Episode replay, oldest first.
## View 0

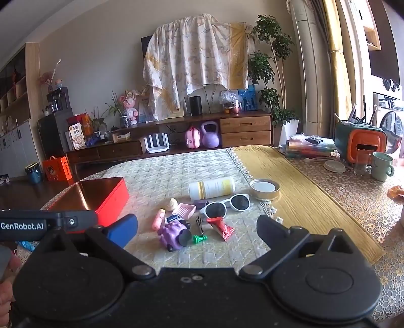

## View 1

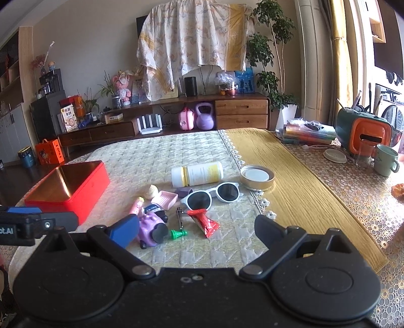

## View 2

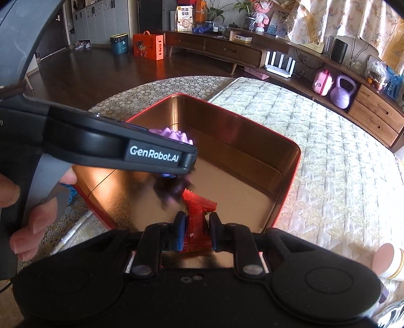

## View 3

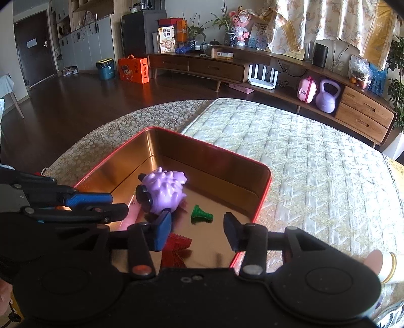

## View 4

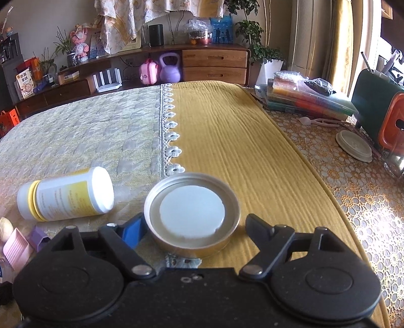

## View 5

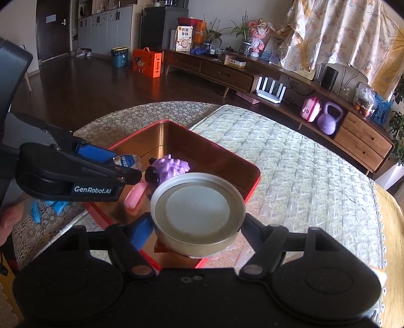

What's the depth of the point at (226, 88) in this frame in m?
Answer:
Somewhere near 1.72m.
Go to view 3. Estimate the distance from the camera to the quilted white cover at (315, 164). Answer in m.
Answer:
It's 0.30m away.
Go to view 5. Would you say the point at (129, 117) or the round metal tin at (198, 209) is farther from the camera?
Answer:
The point at (129, 117), by depth.
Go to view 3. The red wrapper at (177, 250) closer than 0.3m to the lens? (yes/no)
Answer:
yes
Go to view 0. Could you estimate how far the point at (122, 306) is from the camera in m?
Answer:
Somewhere near 0.04m.
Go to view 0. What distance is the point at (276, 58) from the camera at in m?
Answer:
Roughly 1.54m from the viewpoint.
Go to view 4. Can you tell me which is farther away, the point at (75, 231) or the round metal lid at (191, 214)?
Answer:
The round metal lid at (191, 214) is farther.
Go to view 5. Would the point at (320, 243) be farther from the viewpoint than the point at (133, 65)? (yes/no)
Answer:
no
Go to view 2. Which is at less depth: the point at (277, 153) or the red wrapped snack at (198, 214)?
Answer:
Pretty sure it's the red wrapped snack at (198, 214).
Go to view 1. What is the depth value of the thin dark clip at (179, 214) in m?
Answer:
0.32m.
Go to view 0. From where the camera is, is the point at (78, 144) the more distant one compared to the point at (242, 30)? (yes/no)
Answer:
yes
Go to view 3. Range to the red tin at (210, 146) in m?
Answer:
About 0.23m from the camera.
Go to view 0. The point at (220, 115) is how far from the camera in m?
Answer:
Around 1.79m.
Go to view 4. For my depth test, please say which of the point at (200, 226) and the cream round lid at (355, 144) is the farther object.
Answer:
The cream round lid at (355, 144) is more distant.
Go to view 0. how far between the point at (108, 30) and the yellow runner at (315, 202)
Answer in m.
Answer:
About 2.67m apart.
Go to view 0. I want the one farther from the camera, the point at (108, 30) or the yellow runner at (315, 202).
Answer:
It's the point at (108, 30).
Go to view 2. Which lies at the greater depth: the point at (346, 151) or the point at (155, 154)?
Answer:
I think the point at (346, 151).
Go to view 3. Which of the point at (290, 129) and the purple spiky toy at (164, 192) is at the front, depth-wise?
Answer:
Pretty sure it's the purple spiky toy at (164, 192).
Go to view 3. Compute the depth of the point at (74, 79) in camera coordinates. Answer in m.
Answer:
Roughly 2.59m from the viewpoint.
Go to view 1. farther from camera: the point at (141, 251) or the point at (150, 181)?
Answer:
The point at (150, 181) lies farther out.
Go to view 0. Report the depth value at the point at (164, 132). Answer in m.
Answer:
I'd estimate 2.10m.
